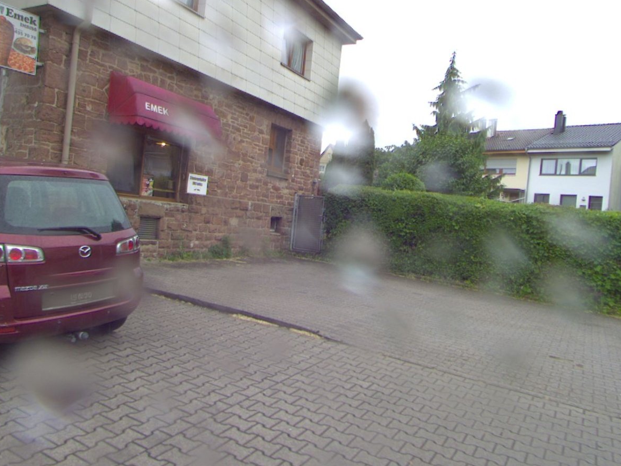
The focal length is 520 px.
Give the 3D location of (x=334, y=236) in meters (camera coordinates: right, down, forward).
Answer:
(0.66, 0.09, 14.01)

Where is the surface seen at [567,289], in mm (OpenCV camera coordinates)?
(5606, 1188, 11408)

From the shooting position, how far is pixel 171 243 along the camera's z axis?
10672mm

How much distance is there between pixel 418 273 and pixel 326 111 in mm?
5709

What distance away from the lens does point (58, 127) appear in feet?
27.2

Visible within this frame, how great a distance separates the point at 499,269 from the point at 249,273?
587cm

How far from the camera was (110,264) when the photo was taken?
13.8ft

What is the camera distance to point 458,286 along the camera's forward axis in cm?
1233

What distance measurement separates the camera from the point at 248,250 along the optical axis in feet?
42.6

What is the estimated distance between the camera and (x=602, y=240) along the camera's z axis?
11.2 metres

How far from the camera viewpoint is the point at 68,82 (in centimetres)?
836

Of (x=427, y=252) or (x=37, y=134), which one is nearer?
(x=37, y=134)

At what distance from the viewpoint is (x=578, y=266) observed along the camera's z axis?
11327mm

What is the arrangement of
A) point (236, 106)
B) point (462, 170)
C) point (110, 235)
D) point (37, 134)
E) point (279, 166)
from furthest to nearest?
point (462, 170) > point (279, 166) > point (236, 106) > point (37, 134) > point (110, 235)

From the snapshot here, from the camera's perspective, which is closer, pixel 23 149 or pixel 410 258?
pixel 23 149

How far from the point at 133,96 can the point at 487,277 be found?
8.53 metres

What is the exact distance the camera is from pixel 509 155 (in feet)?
140

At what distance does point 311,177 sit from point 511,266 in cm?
642

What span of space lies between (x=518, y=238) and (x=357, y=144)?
97.5ft

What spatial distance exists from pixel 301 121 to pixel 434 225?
4.94 meters

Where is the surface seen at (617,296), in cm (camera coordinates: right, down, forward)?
(650, 129, 1107)

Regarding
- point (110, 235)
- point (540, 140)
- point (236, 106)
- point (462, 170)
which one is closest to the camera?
point (110, 235)

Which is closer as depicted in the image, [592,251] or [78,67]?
[78,67]
